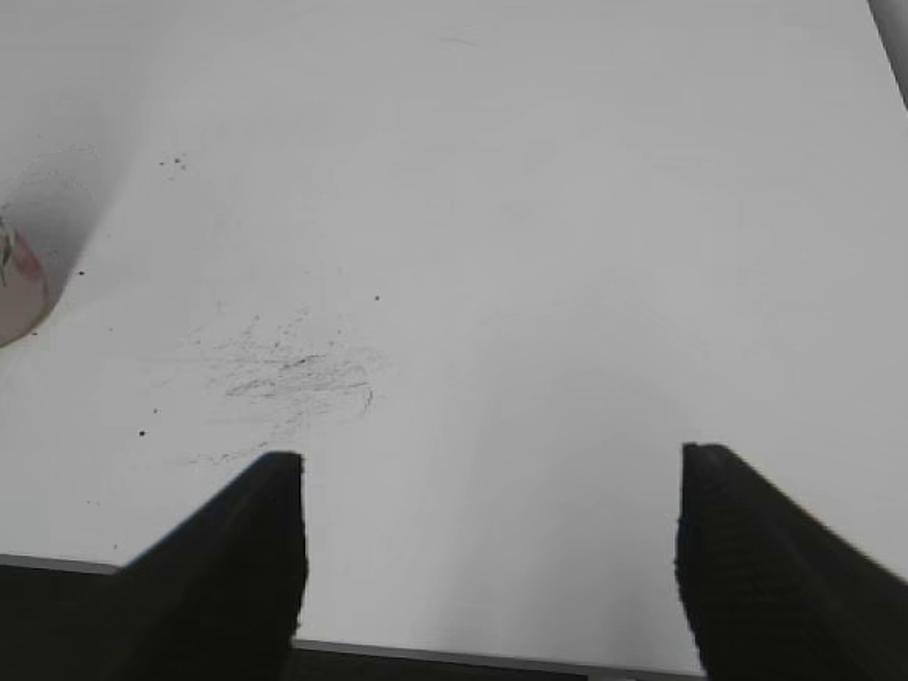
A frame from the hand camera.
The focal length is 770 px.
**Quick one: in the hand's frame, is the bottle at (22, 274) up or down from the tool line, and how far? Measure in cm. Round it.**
down: 6 centimetres

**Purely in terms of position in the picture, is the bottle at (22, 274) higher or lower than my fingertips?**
higher

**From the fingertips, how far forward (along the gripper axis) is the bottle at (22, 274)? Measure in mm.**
roughly 288 millimetres

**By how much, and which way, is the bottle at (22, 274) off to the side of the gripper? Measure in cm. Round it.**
left: 24 centimetres

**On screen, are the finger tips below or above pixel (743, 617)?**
above

